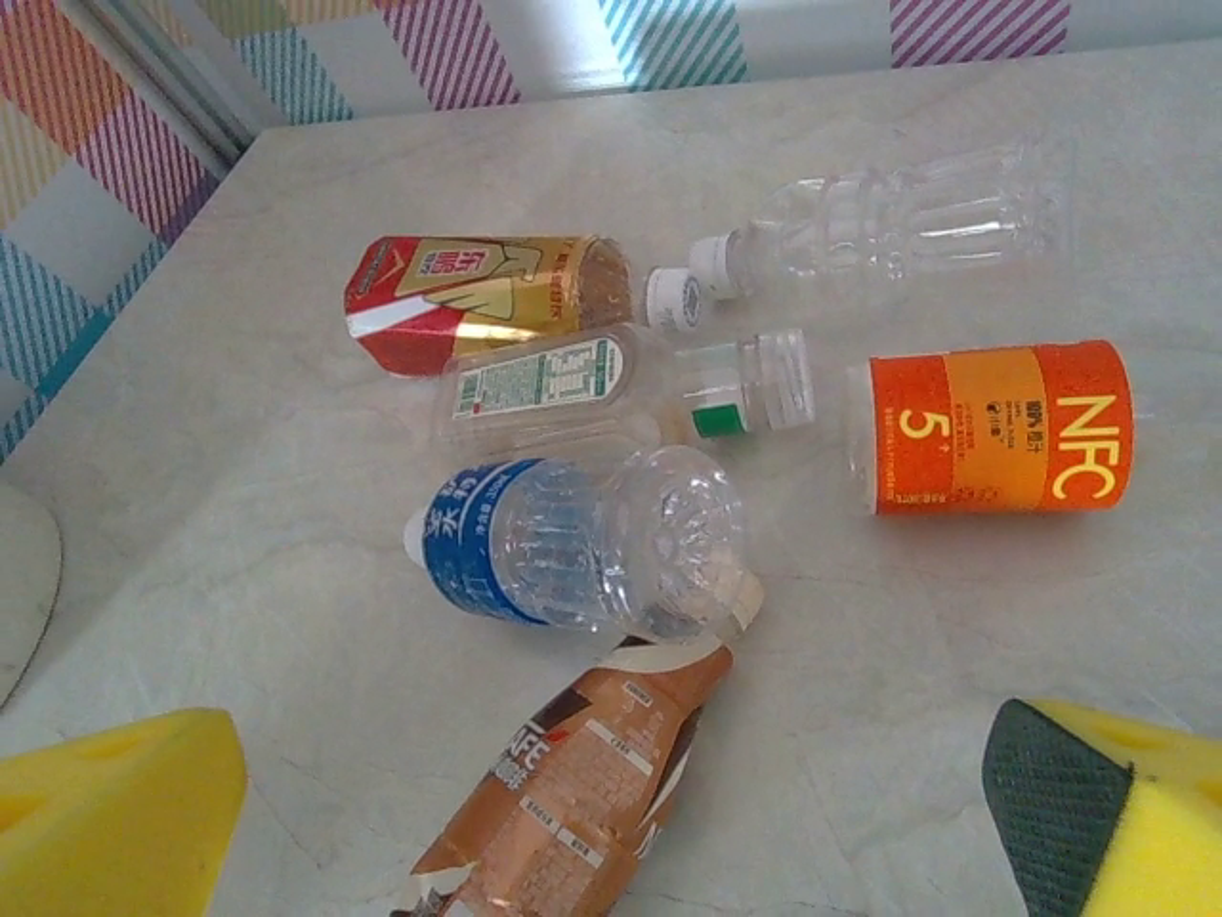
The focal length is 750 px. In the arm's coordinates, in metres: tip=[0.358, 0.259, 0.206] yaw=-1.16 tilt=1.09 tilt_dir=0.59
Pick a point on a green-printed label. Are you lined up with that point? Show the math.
Green-printed label: pixel (575, 373)
Going straight down, the gripper lands at: (803, 885)
Offset right in the image ≈ -0.058 m
Offset up in the image ≈ 0.183 m
Image right, in the arm's axes = (cos(yaw), sin(yaw)) = (cos(-1.16), sin(-1.16)) = (0.399, -0.917)
Image up, in the arm's axes = (-sin(yaw), cos(yaw)) = (0.917, 0.399)
Move = offset right × image right + offset up × image up = -0.058 × (0.399, -0.917) + 0.183 × (0.917, 0.399) = (0.145, 0.126) m
New position = tip + move = (0.358, 0.259) + (0.145, 0.126) = (0.503, 0.385) m
Distance to move = √(0.145² + 0.126²) = 0.192 m
Lined up (within 0.02 m)? 0.192 ≥ 0.02, so no
